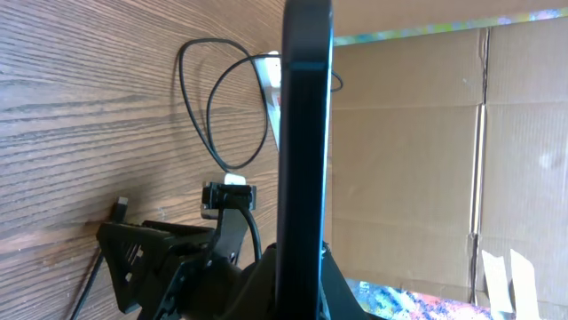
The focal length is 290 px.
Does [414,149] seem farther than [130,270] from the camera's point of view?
Yes

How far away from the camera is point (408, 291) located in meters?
0.961

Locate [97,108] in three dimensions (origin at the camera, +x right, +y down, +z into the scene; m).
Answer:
(-0.179, -0.050, 0.273)

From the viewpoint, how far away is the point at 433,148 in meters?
0.888

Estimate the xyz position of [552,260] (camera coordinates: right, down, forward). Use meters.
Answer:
(0.741, 0.277, 0.791)

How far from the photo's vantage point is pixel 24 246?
225 mm

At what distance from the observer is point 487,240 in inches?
33.49

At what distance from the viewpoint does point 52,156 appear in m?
0.241

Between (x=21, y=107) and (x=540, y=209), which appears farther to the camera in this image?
(x=540, y=209)

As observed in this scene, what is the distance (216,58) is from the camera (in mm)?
430

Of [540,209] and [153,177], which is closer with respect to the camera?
[153,177]

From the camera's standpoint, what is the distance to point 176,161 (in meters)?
0.365

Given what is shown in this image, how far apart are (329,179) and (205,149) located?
2.154 feet

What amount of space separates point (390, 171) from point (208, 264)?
0.823 m

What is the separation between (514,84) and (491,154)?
0.197 meters

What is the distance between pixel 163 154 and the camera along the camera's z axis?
1.138 feet

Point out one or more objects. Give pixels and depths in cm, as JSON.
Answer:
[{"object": "phone", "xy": [305, 124], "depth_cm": 4.9}]

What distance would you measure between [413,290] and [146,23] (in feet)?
3.419
